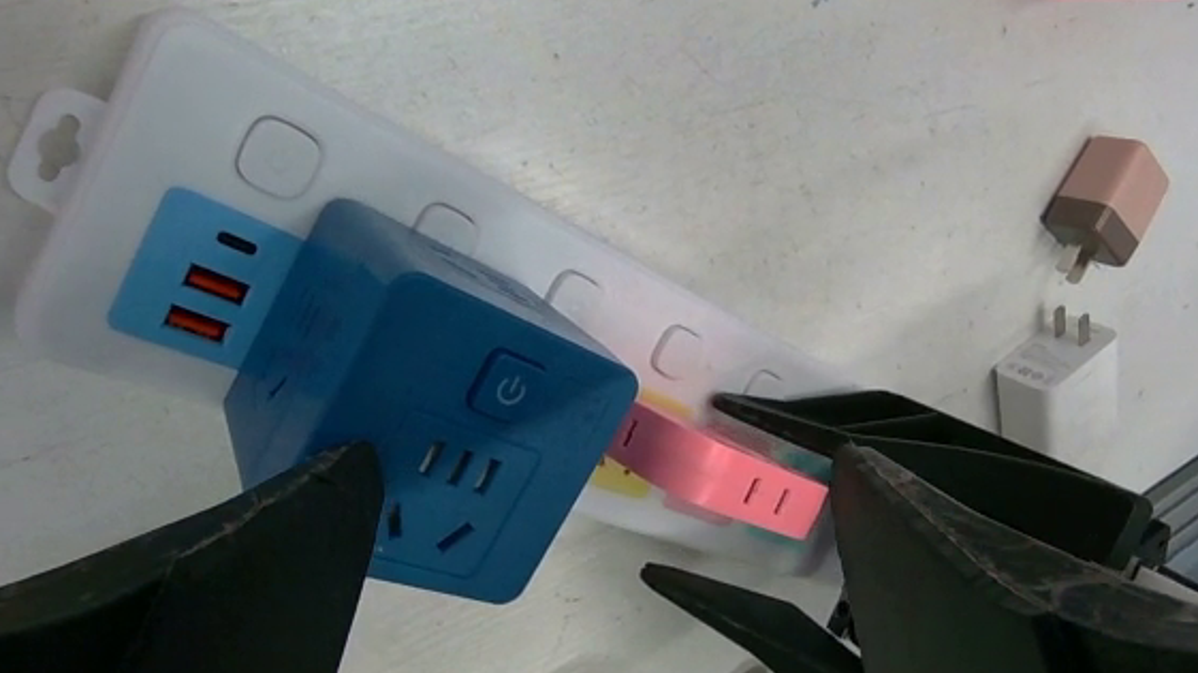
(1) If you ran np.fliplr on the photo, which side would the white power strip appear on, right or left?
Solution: Right.
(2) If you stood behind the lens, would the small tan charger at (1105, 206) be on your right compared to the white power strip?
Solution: Yes.
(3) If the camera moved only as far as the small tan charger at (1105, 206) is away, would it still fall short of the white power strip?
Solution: No.
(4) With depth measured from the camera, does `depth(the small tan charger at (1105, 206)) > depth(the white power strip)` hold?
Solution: Yes.
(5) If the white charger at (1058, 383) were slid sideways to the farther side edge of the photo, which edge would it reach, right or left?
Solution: Left.
